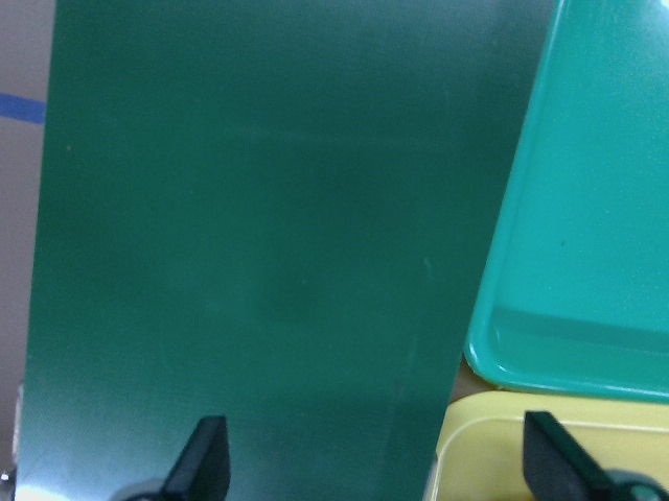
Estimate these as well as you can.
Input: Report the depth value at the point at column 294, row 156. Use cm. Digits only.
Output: 15.9
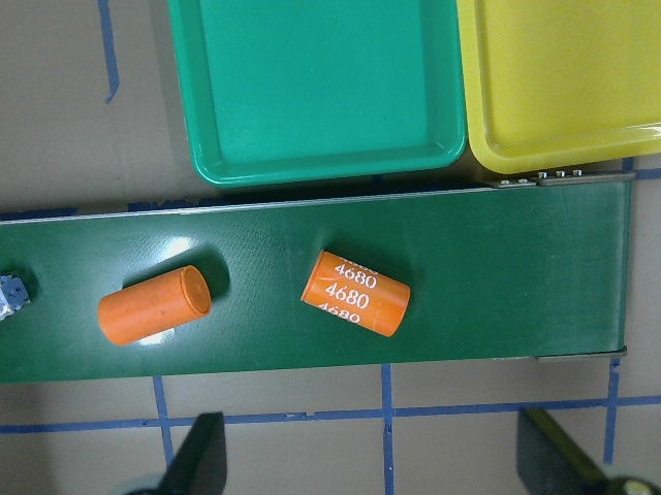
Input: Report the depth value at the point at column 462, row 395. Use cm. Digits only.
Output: 51.1
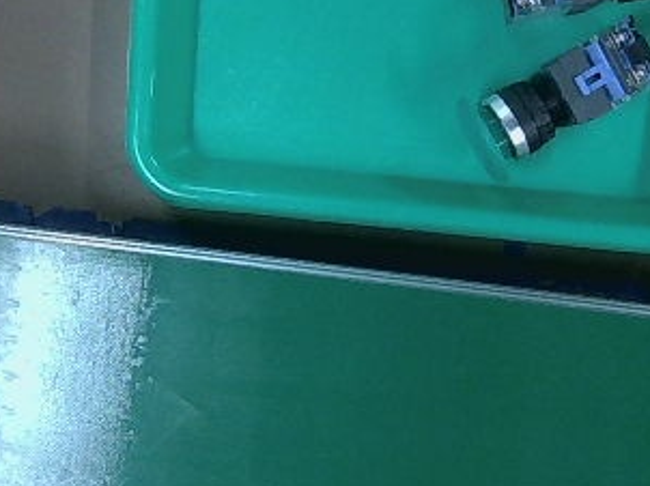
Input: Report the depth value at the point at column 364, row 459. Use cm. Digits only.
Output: 39.1
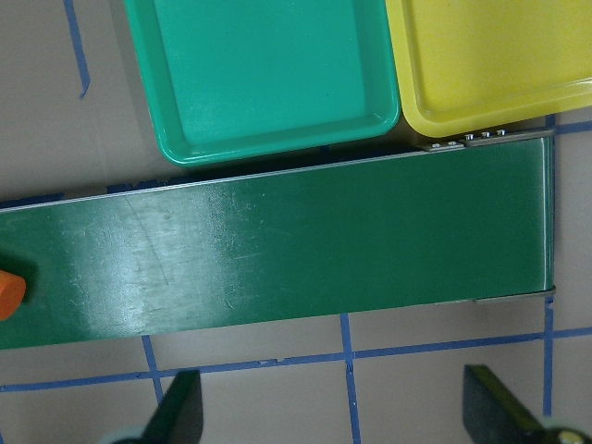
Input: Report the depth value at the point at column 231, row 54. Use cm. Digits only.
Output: 44.2
